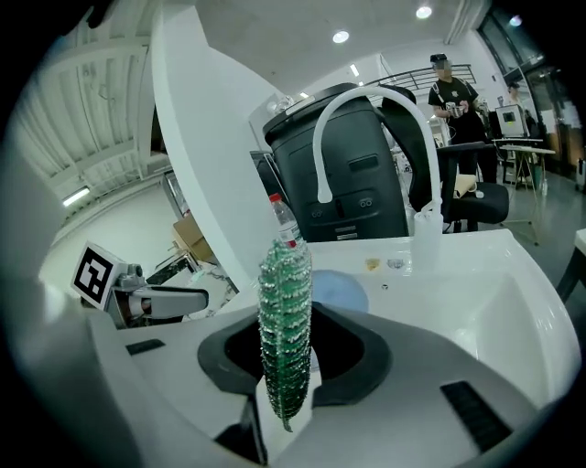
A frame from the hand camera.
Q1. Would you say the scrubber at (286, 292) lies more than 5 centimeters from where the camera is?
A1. Yes

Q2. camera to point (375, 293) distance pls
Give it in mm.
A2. 248 millimeters

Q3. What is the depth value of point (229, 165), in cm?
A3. 42.0 centimeters

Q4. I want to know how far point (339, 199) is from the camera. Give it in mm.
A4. 587 millimeters

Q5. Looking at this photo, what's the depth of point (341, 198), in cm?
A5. 57.9 centimeters

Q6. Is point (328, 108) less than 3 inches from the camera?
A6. No

